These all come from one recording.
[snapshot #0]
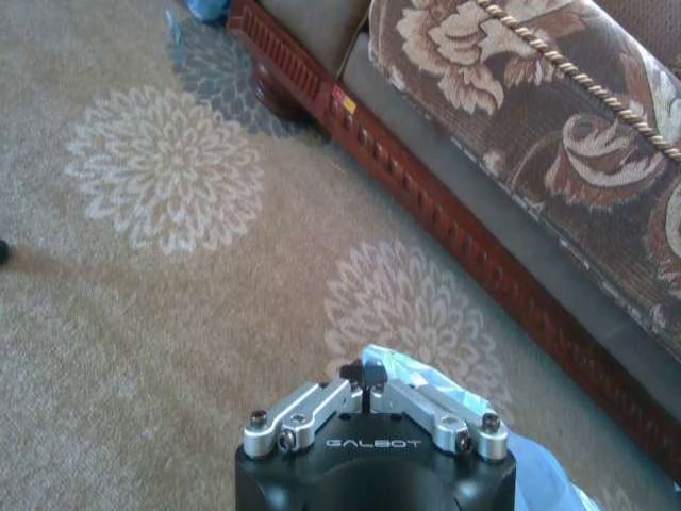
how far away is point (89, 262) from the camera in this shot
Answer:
48.9 centimeters
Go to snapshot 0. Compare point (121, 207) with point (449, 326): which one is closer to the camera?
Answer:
point (121, 207)
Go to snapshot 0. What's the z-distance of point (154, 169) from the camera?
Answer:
61.4 centimeters
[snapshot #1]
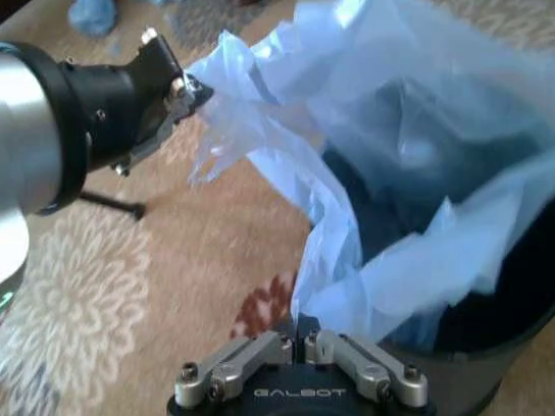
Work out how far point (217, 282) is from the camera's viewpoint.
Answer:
62.2 centimeters
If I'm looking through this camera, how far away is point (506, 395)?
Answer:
42.3 centimeters
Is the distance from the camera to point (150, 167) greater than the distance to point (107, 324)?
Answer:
yes
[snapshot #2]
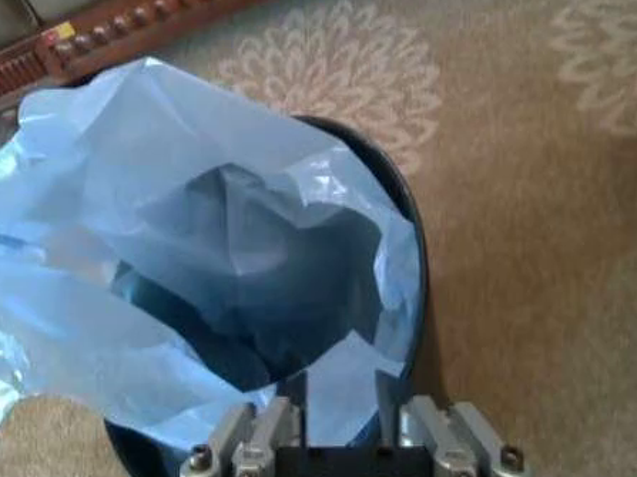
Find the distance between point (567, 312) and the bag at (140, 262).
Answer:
41.9 centimeters
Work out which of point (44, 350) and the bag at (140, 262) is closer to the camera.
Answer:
point (44, 350)
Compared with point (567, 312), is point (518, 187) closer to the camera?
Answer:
no
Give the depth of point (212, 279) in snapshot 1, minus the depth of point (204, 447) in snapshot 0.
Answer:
17.9 centimeters
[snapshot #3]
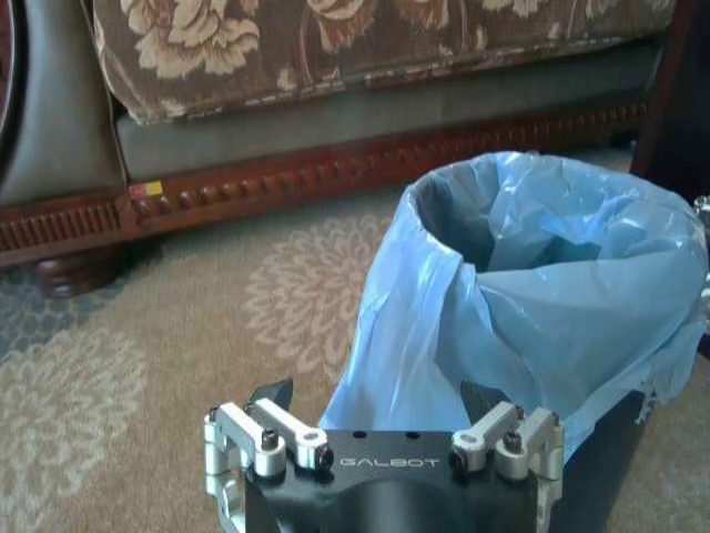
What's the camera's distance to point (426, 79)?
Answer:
81.2 centimeters
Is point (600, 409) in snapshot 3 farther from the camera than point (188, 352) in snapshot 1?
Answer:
no
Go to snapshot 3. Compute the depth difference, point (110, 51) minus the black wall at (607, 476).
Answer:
28.1 centimeters
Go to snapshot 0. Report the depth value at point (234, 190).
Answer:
68.0 centimeters
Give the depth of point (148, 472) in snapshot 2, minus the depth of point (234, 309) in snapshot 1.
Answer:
-31.6 centimeters
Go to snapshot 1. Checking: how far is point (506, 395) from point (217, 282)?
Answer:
45.7 centimeters
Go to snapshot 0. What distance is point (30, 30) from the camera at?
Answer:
63.2 centimeters
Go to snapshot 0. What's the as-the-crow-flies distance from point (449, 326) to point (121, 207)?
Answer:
65.5 centimeters
